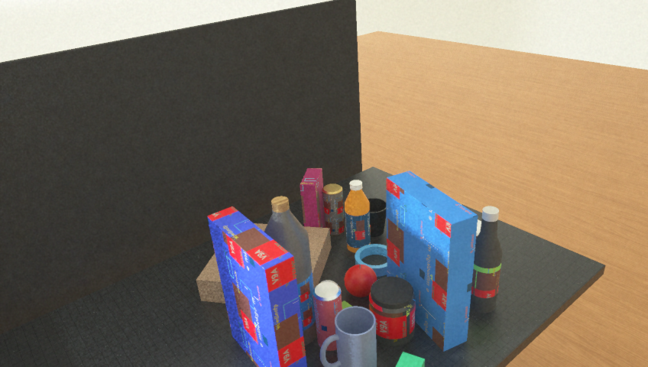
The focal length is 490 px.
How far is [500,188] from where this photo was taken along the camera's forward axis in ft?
9.090

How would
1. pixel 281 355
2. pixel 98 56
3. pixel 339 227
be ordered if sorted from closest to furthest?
pixel 281 355
pixel 98 56
pixel 339 227

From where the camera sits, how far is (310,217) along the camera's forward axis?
1.251 meters

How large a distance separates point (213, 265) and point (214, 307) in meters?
0.095

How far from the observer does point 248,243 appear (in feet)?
2.585

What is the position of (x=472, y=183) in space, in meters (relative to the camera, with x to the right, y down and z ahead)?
(0.861, 0.002, 2.841)

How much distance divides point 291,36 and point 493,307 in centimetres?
87.6

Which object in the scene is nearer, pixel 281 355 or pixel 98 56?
pixel 281 355

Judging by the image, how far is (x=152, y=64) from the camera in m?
1.151

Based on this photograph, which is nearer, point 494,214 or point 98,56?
point 494,214

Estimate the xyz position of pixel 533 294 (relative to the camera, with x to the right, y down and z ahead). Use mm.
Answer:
(452, 240, 1056)

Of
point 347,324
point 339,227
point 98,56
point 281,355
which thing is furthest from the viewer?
point 339,227

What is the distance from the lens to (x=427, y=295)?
0.934 m

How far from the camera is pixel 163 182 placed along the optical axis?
1.267m

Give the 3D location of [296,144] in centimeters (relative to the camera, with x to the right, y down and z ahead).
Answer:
(-8.6, -11.9, 150.7)

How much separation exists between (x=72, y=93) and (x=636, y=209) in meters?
2.581

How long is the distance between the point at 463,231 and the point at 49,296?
0.977 meters

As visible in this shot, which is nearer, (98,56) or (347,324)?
(347,324)

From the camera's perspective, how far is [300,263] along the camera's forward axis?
887mm

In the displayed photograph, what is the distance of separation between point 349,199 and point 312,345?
0.362 meters

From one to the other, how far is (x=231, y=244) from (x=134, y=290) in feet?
1.589

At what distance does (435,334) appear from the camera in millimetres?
946

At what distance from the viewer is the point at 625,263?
2.121 m
